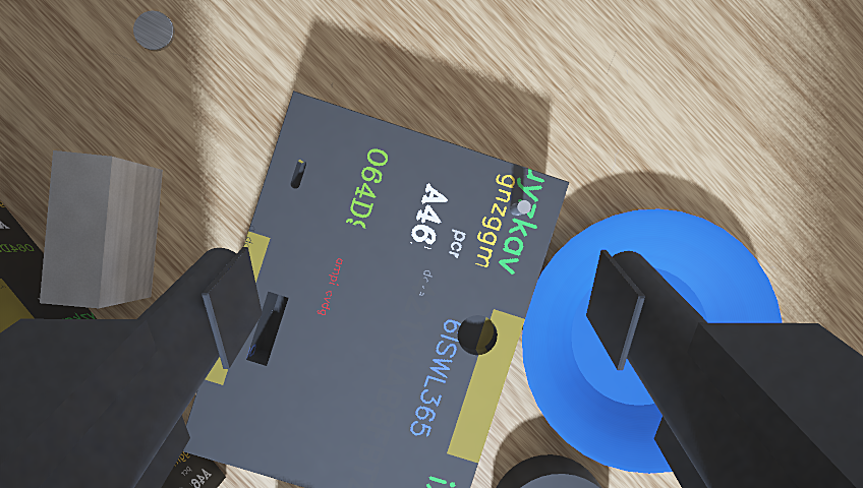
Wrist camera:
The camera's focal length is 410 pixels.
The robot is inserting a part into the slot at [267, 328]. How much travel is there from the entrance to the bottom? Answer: About 1.8 centimetres
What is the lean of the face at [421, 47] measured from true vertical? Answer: About 90°
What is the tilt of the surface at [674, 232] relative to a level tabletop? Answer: About 22°
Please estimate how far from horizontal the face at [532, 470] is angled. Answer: About 90°
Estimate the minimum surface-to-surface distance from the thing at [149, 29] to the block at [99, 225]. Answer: About 6.4 centimetres
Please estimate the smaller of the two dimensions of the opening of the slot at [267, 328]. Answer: About 1.0 centimetres
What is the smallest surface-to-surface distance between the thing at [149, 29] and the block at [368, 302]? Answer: About 8.7 centimetres
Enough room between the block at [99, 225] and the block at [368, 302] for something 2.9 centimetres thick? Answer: Yes
